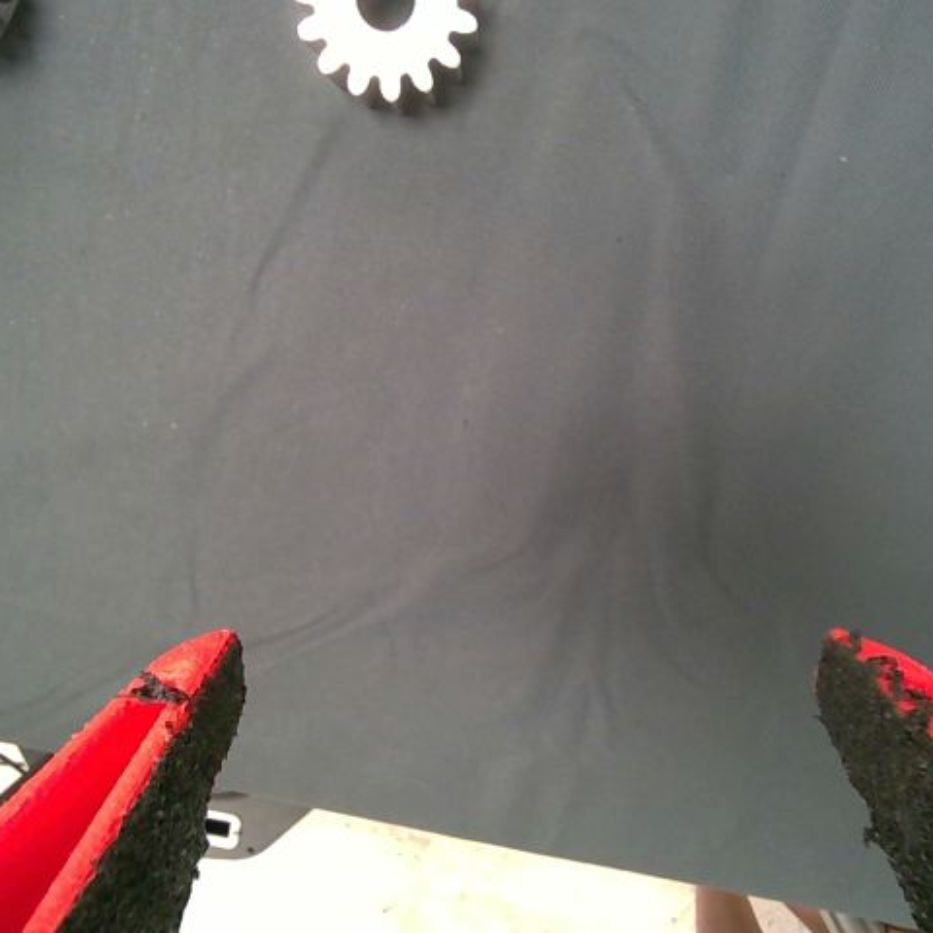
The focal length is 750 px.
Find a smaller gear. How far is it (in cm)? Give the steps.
Pixel: (403, 59)
Endpoints: (319, 53), (461, 53)
Apparent size = 461 - 319 = 142 px
Physical size ~ 3.9 cm
Depth = focal length * physical size / apparent size = 750 * 3.9 / 142 = 20.6 cm
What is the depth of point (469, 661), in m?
0.293
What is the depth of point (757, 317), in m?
0.251
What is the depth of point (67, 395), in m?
0.261
